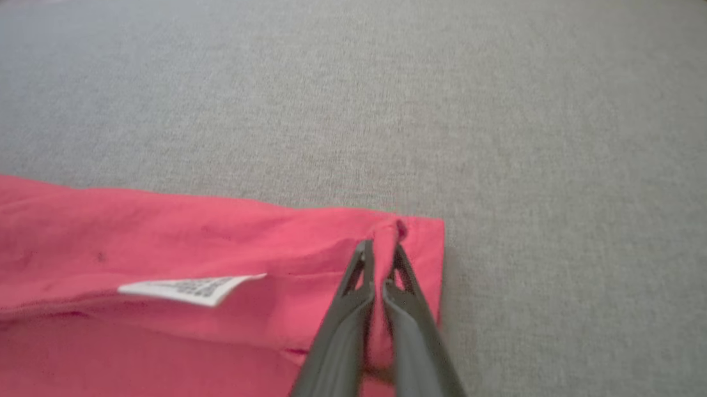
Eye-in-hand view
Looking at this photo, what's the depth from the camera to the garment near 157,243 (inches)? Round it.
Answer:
6 inches
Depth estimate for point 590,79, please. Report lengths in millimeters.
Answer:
205 millimeters
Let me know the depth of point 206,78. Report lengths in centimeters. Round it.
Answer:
23 centimeters
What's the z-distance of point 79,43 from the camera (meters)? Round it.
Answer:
0.29 meters
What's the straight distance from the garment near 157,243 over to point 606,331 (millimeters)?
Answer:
206 millimeters
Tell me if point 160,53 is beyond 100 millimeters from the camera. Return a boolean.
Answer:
true
